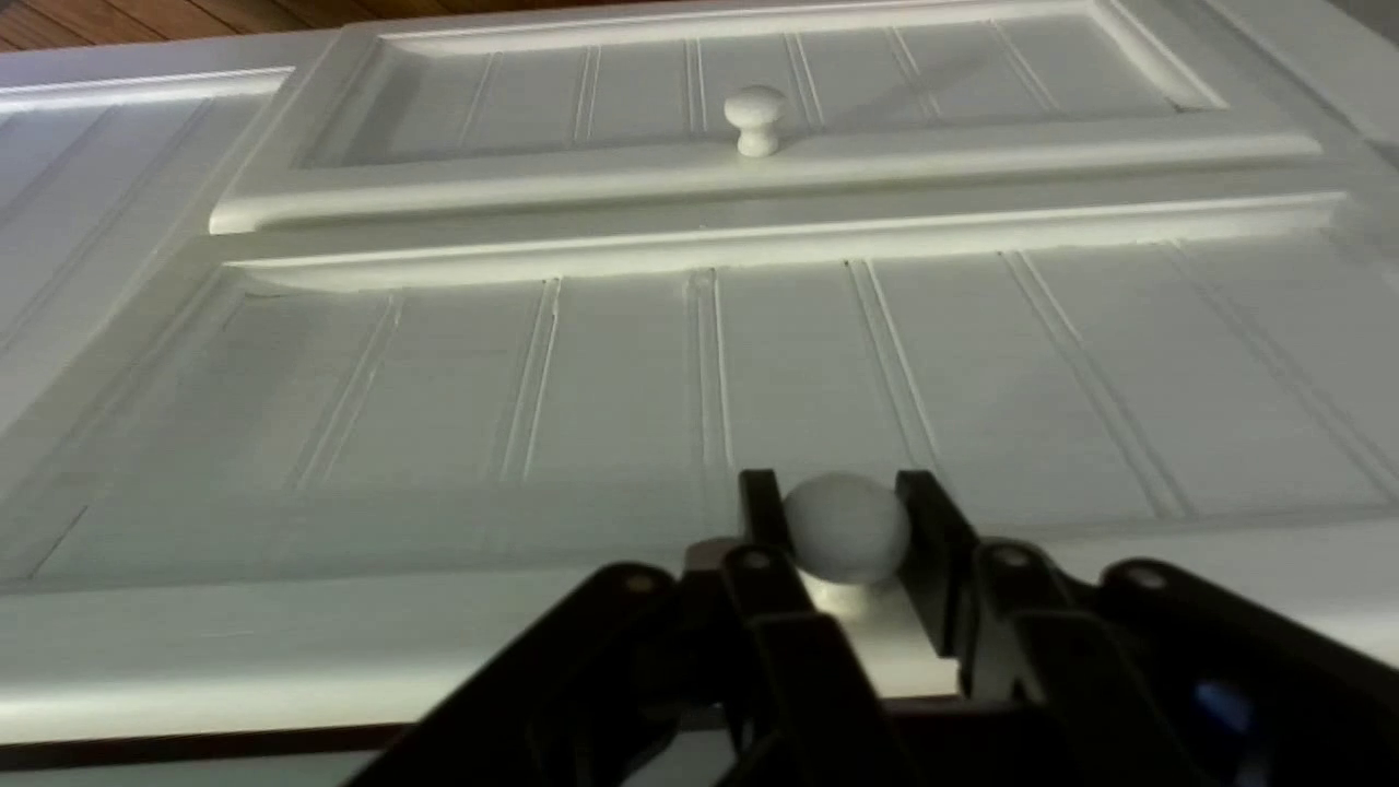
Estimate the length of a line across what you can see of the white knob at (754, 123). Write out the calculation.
Real span: about 2.7 cm
Edges: (754, 86), (754, 157)
Span in pixels = 157 - 86 = 71 px
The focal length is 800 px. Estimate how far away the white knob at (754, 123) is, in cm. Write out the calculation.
Distance from the camera = focal length * real span / span in pixels = 800 * 2.7 / 71 = 30.4 cm
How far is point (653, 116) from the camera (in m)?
0.39
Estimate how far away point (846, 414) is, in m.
0.24
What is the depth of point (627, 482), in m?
0.23
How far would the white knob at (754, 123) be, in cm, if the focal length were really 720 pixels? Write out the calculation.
Distance from the camera = focal length * real span / span in pixels = 720 * 2.7 / 71 = 27.4 cm
